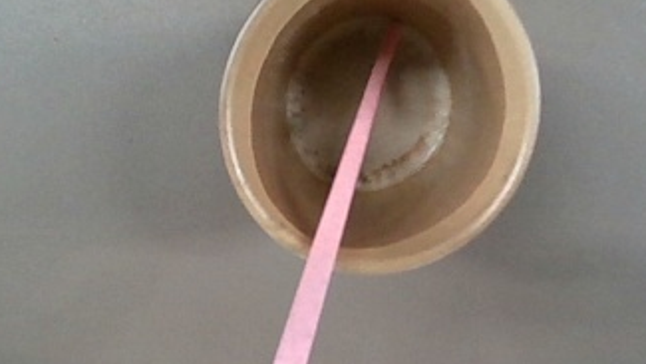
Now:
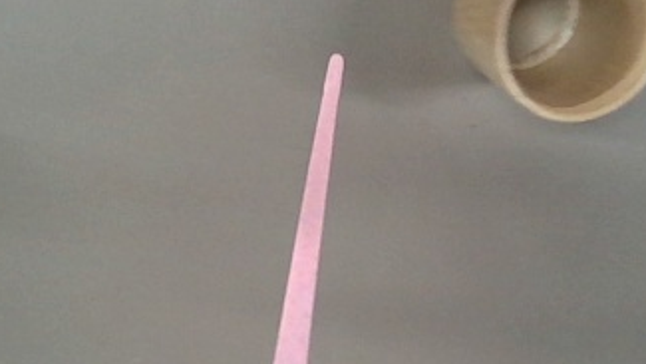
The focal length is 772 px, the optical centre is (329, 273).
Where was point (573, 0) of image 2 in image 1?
[441, 84]
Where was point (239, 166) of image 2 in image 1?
out of view
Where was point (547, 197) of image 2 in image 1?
out of view
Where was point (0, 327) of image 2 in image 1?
out of view
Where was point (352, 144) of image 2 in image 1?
[151, 314]
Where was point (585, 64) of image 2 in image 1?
[449, 175]
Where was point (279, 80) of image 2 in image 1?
[34, 230]
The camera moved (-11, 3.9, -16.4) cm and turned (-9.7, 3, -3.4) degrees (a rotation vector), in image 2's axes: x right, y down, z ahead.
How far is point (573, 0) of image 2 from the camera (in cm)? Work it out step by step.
Same point in image 1: (441, 84)
Lens distortion: small
Corrected for the turn = (441, 84) rotated by (9.7, -3, 3.4) degrees = (421, -54)
Parallax in x = 421 - 573 = -152 px
Pixels from centre = 421 - 329 = 92 px
Depth = (focal length · move right - pixels from centre · move ahead) / parallax = (772 · (-11) - 92 · (-16.4)) / (-152) = (-8492 - (-1508.8)) / (-152) = -6983.2 / (-152) = 45.9 cm
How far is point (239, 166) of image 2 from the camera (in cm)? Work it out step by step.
Same point in image 1: out of view, so can't triangulate
Depth ≈ 49.9 cm
